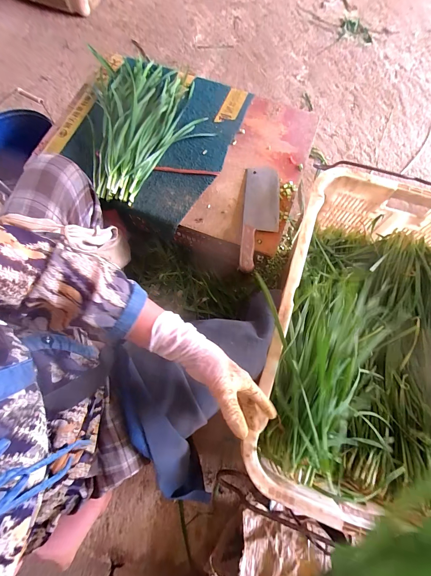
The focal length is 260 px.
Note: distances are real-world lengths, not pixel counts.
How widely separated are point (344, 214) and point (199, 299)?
0.482 meters

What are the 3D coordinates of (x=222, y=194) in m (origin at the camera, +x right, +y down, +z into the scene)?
(0.017, -0.241, 0.665)

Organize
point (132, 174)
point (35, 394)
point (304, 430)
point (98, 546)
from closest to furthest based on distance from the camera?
point (35, 394), point (304, 430), point (132, 174), point (98, 546)

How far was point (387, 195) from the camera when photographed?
25.18 inches

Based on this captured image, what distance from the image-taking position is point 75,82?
1.232 metres

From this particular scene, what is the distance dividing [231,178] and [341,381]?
54.4 cm

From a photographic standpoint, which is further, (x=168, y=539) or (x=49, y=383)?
(x=168, y=539)

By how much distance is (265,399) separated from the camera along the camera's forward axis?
36.9cm

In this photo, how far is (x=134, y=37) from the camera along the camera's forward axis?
1317 millimetres

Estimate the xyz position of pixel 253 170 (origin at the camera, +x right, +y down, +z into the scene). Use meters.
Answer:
(0.103, -0.314, 0.686)

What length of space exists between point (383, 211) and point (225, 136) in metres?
0.475

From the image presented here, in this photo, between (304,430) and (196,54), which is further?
(196,54)

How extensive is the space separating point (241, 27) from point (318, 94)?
588 millimetres

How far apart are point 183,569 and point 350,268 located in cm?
91.9

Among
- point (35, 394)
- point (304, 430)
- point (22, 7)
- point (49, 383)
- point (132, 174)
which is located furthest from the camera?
point (22, 7)

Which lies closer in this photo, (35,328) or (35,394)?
(35,394)

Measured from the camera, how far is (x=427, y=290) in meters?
0.654

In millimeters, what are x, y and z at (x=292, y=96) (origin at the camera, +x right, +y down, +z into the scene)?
(379, -936, 1258)

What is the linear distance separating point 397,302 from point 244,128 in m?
0.627

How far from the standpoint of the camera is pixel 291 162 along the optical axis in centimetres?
71.2

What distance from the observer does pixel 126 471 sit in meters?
0.404

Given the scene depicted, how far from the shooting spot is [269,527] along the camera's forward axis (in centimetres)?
62.4

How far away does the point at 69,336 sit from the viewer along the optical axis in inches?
15.22
